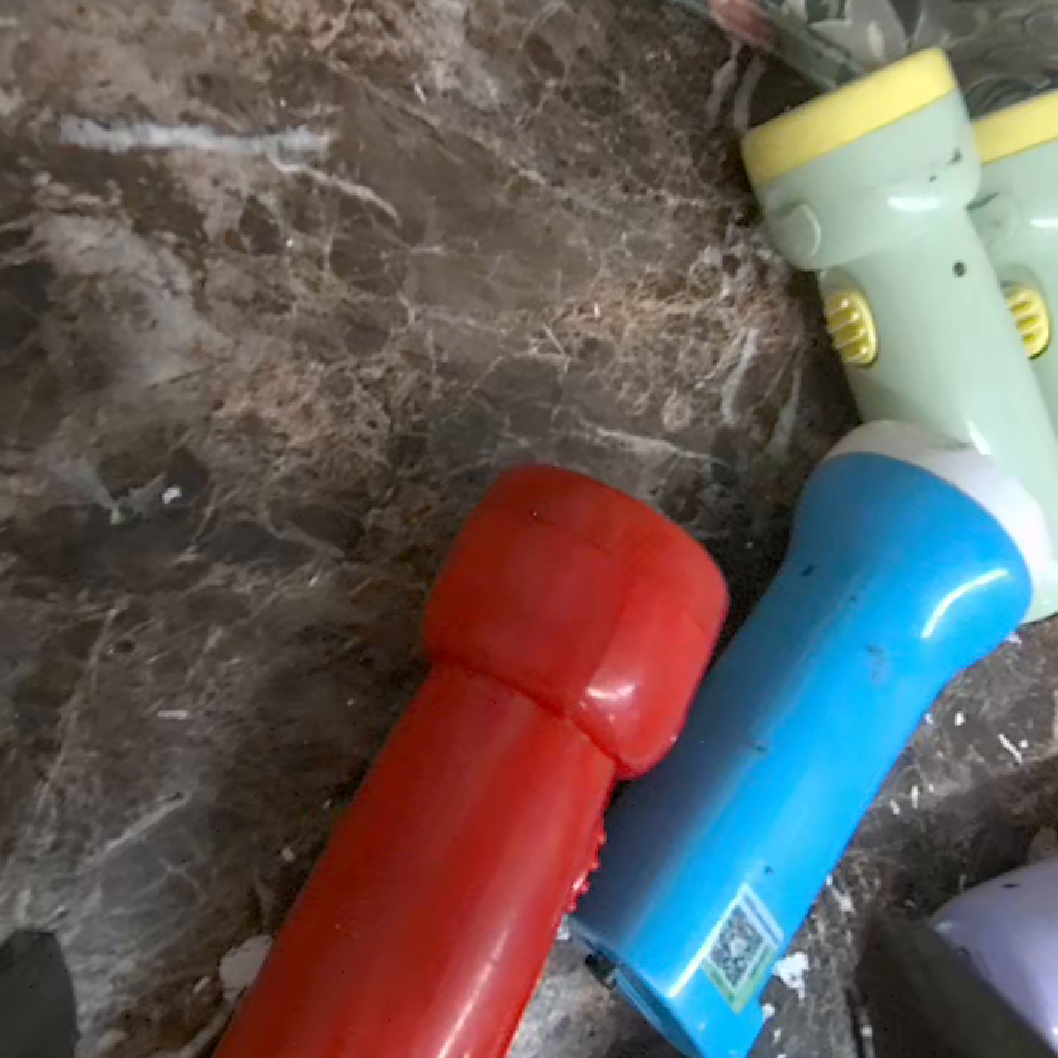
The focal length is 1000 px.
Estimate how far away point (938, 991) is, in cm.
8.2
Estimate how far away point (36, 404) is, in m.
0.156
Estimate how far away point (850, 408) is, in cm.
24.7
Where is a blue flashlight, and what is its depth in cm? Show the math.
Pixel: (898, 594)
Opposite edges: (631, 1001), (976, 453)
Size in pixels = √((976 − 631)² + (1001 − 453)²) = 648 px
Physical size ≈ 11.4 cm
Depth = focal length × physical size ÷ size in pixels = 1000 × 11.4 ÷ 648 = 17.6 cm
